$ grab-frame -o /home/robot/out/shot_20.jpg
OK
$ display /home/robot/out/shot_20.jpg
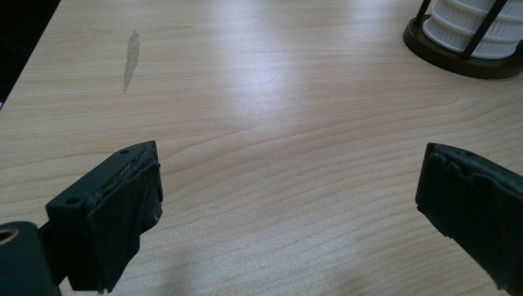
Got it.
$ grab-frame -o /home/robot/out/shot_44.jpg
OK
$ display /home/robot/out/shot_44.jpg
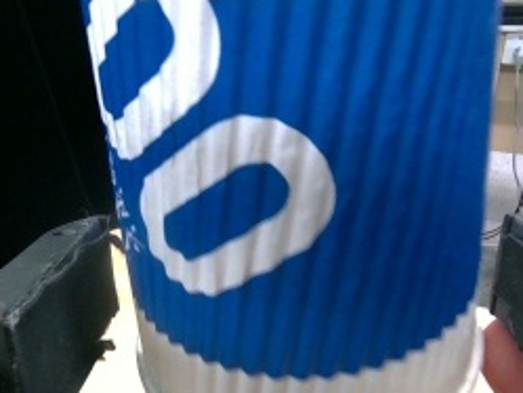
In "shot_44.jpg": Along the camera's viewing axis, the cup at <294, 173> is 0.047 m out.
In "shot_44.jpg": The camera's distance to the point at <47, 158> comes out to 1.201 m.
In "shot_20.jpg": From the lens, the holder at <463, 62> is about 0.224 m away.
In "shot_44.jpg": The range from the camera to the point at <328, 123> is 0.045 m.
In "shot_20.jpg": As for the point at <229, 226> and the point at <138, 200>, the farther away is the point at <229, 226>.
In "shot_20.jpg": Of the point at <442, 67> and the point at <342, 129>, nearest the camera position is the point at <342, 129>.
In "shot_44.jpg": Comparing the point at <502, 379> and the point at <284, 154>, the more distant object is the point at <502, 379>.
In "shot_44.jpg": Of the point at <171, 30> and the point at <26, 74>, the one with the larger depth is the point at <26, 74>.
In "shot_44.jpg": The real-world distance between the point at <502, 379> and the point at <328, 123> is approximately 0.072 m.
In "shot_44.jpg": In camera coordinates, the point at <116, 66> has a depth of 0.052 m.
